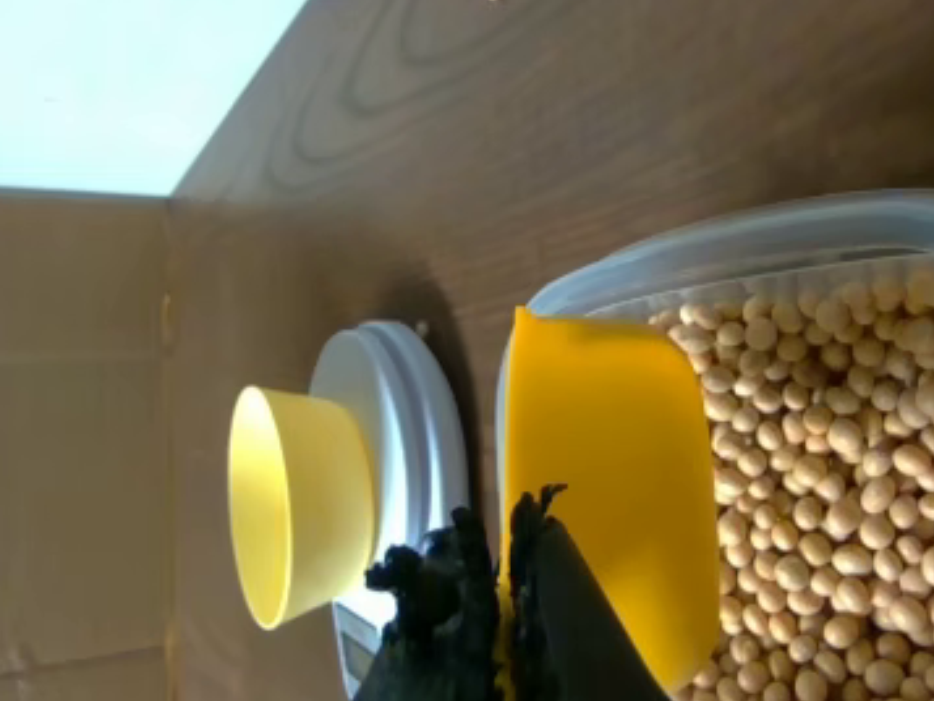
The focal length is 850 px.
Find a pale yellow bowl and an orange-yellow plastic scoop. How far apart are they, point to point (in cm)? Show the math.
Pale yellow bowl: pixel (302, 474), depth ≈ 38.4 cm
Orange-yellow plastic scoop: pixel (608, 435), depth ≈ 12.4 cm
Difference across the image ≈ 11.6 cm
Depth difference = 38.4 − 12.4 = 26.0 cm
Total distance = √(difference across the image² + depth difference²) = √(11.6² + 26.0²) = 28.5 cm
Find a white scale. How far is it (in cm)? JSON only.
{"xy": [375, 375], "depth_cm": 41.0}
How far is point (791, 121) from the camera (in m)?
0.24
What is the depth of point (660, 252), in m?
0.19
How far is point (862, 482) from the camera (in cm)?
17.0
